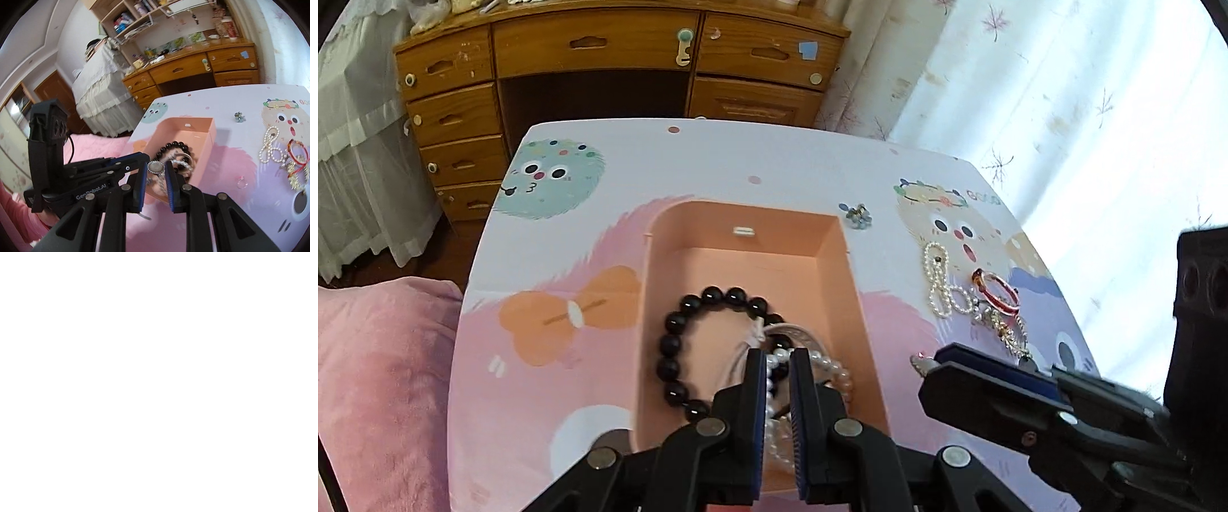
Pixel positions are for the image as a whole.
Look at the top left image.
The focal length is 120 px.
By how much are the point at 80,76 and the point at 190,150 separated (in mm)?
2022

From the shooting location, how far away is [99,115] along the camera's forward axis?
1555 mm

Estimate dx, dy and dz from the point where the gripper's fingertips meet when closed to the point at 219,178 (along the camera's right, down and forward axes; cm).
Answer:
(11.1, 4.2, 4.9)

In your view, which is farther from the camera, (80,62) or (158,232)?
(80,62)

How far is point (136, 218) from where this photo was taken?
197 millimetres

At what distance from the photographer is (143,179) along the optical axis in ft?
0.303

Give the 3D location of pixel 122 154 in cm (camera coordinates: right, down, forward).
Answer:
(-10.7, 6.7, 36.8)

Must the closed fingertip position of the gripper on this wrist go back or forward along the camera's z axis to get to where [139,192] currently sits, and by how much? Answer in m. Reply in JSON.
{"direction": "back", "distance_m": 0.053}

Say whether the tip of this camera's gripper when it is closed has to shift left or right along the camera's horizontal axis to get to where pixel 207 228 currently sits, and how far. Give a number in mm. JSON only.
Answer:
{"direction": "right", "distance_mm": 24}

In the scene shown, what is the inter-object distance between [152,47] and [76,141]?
1476mm

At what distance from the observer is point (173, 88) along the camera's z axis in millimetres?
936

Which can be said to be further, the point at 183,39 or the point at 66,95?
the point at 66,95

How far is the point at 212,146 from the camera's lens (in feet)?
0.740

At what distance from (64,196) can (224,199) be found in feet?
0.404

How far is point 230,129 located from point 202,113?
0.101 meters

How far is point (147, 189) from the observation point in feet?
0.740

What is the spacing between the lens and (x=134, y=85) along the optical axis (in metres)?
1.061

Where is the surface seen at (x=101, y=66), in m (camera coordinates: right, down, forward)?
(-0.605, -0.754, 1.079)

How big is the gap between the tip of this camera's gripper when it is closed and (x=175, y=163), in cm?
10.3

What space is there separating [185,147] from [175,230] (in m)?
0.169

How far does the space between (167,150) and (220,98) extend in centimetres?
22.4

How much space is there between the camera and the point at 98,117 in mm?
1633

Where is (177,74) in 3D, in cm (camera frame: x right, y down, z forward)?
(16.4, -44.4, 79.9)

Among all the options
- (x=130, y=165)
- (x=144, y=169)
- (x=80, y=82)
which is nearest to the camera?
(x=144, y=169)

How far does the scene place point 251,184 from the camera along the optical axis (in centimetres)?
13.5

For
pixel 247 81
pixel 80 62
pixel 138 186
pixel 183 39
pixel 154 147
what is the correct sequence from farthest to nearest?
pixel 80 62
pixel 183 39
pixel 247 81
pixel 154 147
pixel 138 186

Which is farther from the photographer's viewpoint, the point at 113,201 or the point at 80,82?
the point at 80,82
